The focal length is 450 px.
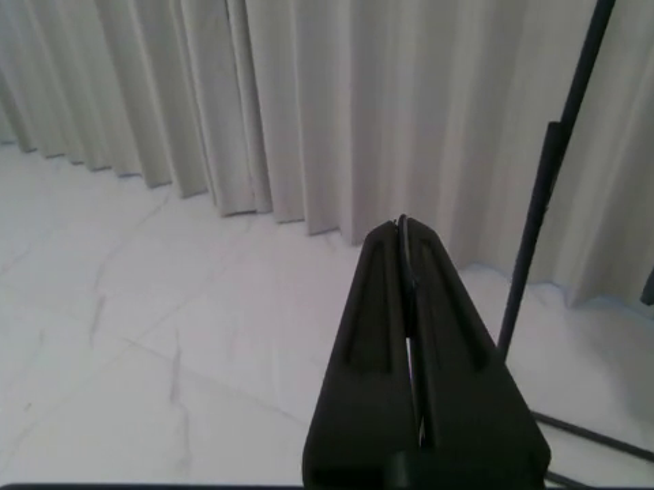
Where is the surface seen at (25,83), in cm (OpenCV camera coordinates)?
(-140.4, -75.6, 215.9)

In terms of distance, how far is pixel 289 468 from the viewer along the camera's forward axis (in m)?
0.956

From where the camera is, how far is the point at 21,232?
178.4 cm

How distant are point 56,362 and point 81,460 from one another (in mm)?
338

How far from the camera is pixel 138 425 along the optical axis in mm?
1069

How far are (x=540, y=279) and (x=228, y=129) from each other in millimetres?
1235

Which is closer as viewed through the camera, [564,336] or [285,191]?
[564,336]

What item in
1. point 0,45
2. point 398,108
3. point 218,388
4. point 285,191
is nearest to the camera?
point 218,388

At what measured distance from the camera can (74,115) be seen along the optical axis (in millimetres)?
2077

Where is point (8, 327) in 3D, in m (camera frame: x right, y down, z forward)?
(-0.926, 0.242, 1.353)

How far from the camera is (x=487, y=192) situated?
1.404 meters

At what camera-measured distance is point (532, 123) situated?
122.0 cm

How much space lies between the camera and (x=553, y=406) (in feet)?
3.489

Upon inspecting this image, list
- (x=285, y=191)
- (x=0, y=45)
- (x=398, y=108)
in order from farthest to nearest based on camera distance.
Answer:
(x=0, y=45) → (x=285, y=191) → (x=398, y=108)

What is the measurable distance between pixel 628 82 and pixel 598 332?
70.6 cm

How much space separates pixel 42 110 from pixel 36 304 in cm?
122.2

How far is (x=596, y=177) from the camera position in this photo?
119.5 centimetres

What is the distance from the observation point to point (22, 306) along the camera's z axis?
142.4 centimetres

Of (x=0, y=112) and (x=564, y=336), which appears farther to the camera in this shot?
(x=0, y=112)

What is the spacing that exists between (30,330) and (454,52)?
1.461m

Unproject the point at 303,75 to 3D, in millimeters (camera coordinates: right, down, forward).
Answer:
(-71, -540, 1415)

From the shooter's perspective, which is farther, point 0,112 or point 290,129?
point 0,112

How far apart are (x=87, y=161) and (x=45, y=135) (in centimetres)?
30.0
